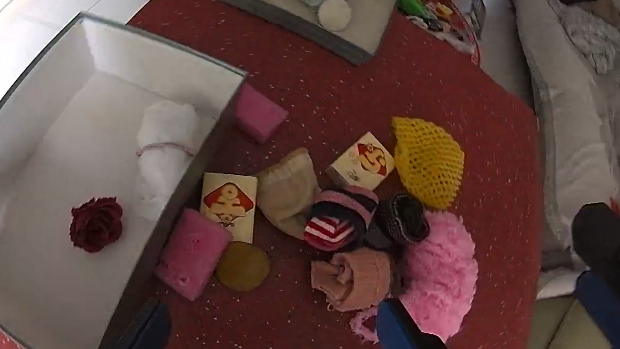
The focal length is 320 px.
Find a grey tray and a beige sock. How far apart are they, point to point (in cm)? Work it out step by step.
Grey tray: pixel (355, 30), depth: about 43.7 cm
Beige sock: pixel (289, 193), depth: about 30.7 cm
Offset in the image plane: about 29.1 cm
Depth offset = 43.7 - 30.7 = 13.0 cm
Total distance = sqrt(offset in the image plane^2 + depth offset^2) = sqrt(29.1^2 + 13.0^2) = 31.9 cm
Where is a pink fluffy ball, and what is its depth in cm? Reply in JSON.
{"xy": [444, 272], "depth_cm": 29.2}
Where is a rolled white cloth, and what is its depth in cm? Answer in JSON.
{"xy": [165, 151], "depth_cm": 27.5}
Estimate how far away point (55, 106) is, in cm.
29.4
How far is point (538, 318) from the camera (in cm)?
73.2
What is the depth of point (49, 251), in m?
0.270
